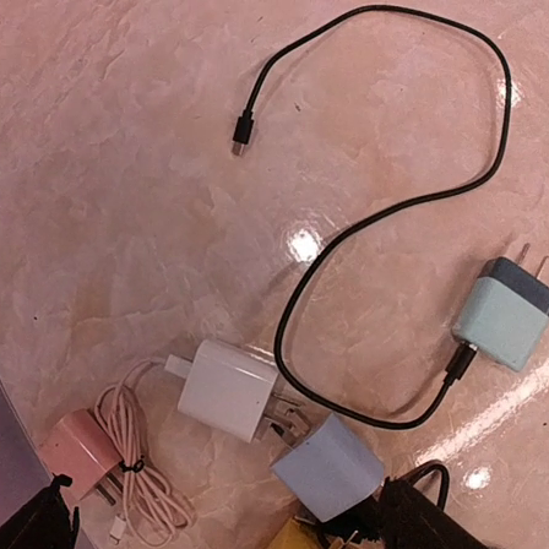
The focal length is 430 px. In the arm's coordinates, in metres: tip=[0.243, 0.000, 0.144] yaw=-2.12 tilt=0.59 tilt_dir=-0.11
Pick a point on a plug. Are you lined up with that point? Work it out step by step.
Plug: pixel (504, 319)
Spot straight below the gripper: (292, 405)
Gap right in the picture ≈ 0.107 m
Gap up in the picture ≈ 0.041 m
Picture right, in the arm's axes = (cos(yaw), sin(yaw)) = (cos(-2.12), sin(-2.12)) = (-0.522, -0.853)
Picture up, in the arm's axes = (-sin(yaw), cos(yaw)) = (0.853, -0.522)
Move = gap right * picture right + gap up * picture up = 0.107 * (-0.522, -0.853) + 0.041 * (0.853, -0.522) = (-0.021, -0.113) m
New position = tip + move = (0.243, 0.000) + (-0.021, -0.113) = (0.222, -0.113) m
Distance to move = sqrt((-0.021)^2 + (-0.113)^2) = 0.115 m
Lined up (within 0.02 m)? 0.115 >= 0.02, so no
